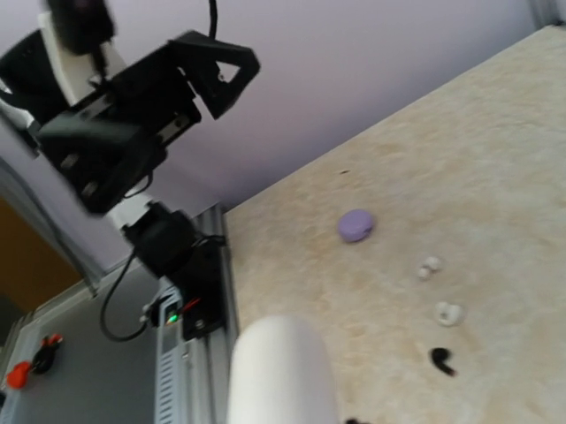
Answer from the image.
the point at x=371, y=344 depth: 45.0 cm
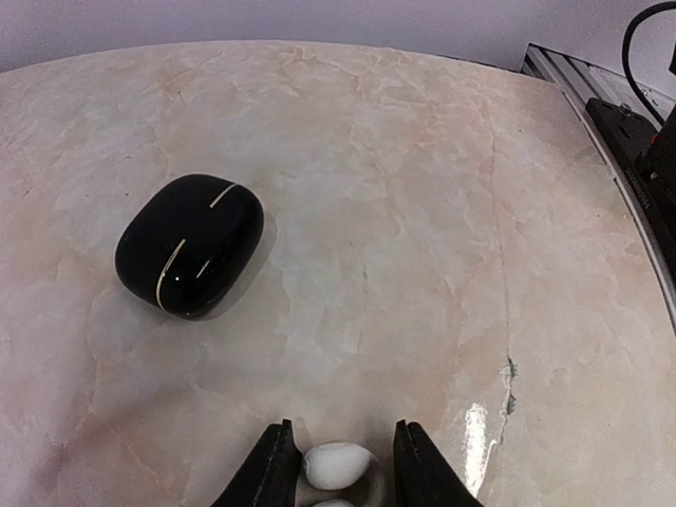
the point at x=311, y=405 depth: 10.5 cm
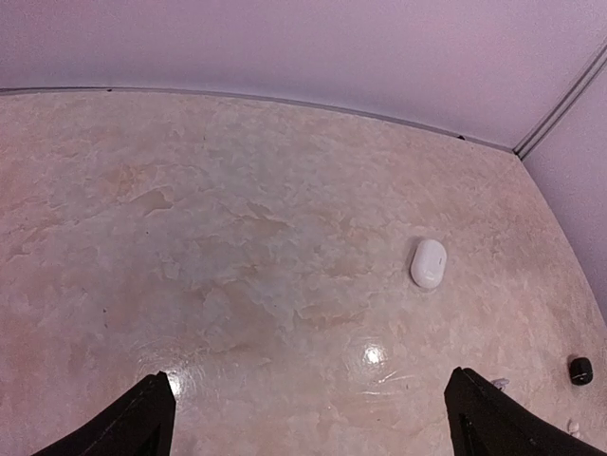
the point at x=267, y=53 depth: 43.6 cm
